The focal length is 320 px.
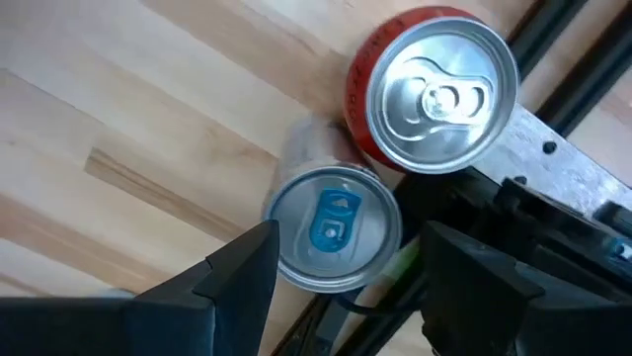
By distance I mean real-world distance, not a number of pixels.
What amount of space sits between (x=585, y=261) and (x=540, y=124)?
0.148m

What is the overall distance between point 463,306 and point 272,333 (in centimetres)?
26.7

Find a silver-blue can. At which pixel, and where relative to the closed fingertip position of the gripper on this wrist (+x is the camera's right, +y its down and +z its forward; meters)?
[333, 227], offset (-0.006, -0.001, 0.011)

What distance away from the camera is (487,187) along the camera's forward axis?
0.663 feet

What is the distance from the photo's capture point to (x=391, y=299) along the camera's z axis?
273mm

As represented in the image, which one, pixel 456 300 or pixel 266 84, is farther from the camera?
pixel 266 84

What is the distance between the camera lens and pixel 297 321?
298mm

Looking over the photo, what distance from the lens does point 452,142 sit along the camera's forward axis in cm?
12.0

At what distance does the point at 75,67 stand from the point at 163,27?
7.0cm

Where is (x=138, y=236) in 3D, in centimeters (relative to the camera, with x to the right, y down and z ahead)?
(-15.3, 4.7, 26.6)

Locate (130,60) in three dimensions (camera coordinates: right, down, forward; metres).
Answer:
(-0.131, -0.083, 0.219)

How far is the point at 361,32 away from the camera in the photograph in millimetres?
215

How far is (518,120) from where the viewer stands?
21.5 cm

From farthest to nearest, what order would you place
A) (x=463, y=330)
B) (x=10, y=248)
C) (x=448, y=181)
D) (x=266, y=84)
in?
1. (x=10, y=248)
2. (x=266, y=84)
3. (x=448, y=181)
4. (x=463, y=330)

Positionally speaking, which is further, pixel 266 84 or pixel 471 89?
pixel 266 84

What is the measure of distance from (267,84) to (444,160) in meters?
0.147

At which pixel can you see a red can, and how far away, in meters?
(434,90), 0.112 meters

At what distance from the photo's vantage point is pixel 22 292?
28.4 cm

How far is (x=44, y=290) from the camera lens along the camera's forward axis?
0.929 feet
